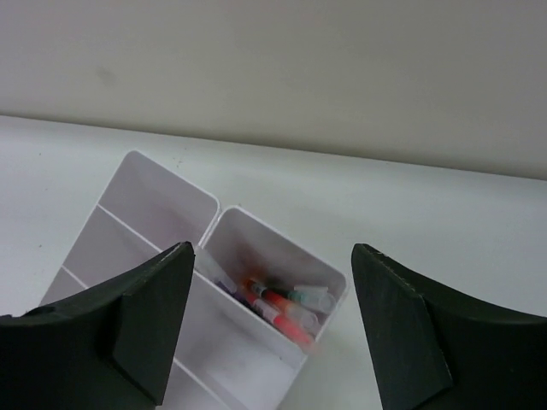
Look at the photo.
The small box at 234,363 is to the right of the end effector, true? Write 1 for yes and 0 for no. 0
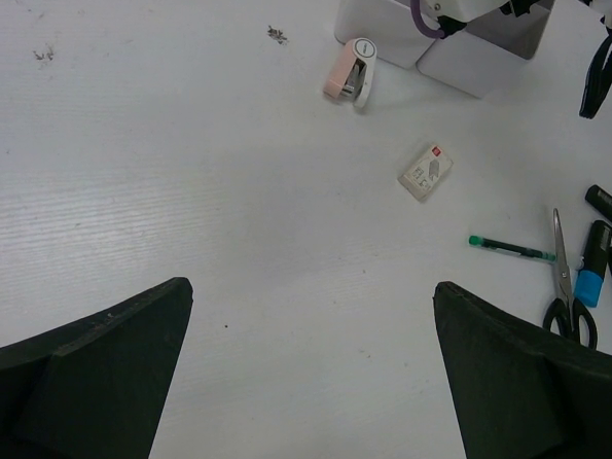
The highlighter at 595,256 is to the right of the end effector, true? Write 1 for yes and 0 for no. 1
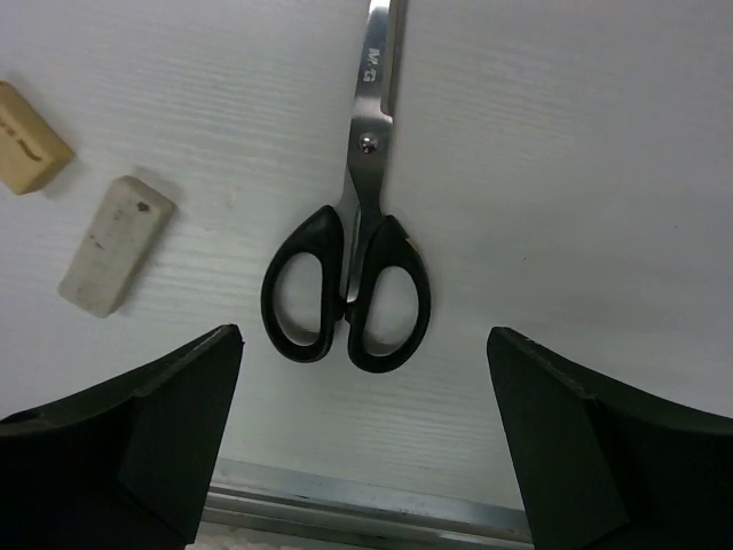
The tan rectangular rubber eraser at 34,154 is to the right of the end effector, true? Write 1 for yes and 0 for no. 0
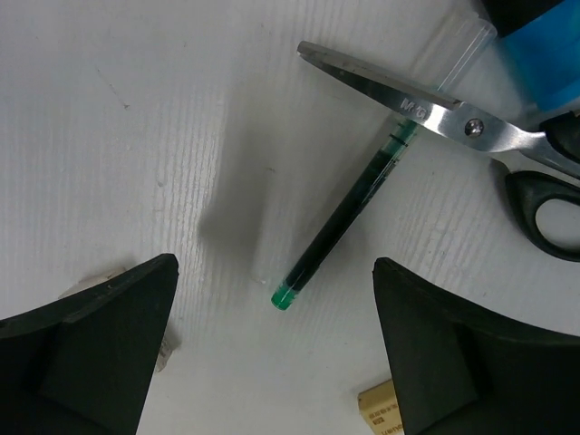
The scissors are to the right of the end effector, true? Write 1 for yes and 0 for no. 1
